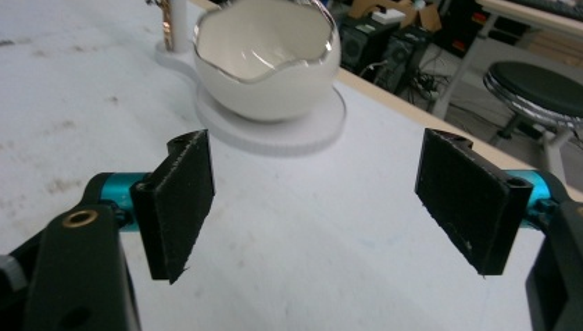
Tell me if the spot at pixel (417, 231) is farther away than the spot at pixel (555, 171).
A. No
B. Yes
A
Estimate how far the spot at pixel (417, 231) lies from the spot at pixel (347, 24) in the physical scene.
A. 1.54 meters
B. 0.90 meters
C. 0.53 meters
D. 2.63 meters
A
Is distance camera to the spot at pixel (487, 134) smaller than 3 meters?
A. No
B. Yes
B
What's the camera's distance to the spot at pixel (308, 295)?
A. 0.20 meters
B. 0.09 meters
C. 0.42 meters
A
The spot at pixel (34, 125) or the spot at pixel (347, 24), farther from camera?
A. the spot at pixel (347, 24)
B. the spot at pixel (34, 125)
A
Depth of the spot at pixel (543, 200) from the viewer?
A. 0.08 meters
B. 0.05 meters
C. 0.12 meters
A
